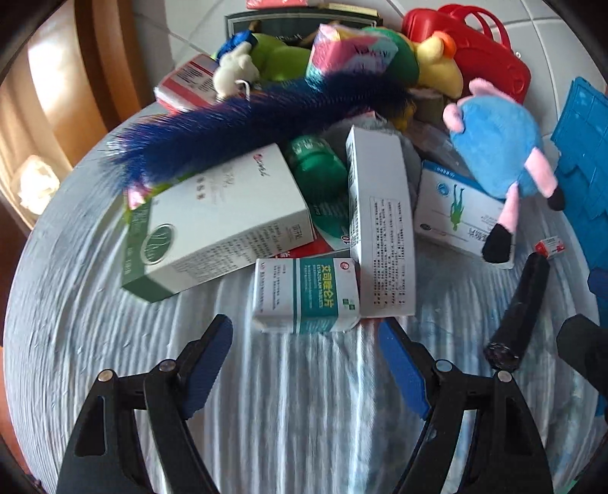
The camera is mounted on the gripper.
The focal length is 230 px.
**Which of the spot at pixel (204,248) and the spot at pixel (242,306) is at the front, depth-wise?
[A] the spot at pixel (242,306)
[B] the spot at pixel (204,248)**
B

**Is the spot at pixel (500,267) nearer the camera than the spot at pixel (268,428) is?
[A] Yes
[B] No**
B

**In this photo, does the spot at pixel (459,305) lie less than 40 cm from the point the shot was taken from?
[A] No
[B] Yes**
B

**Need to know if the spot at pixel (346,301) is further from the camera than the spot at pixel (485,210).
[A] Yes
[B] No**
B

**What's the 3D distance the spot at pixel (500,267) to the spot at pixel (485,210)?
[A] 9 cm
[B] 6 cm**
B

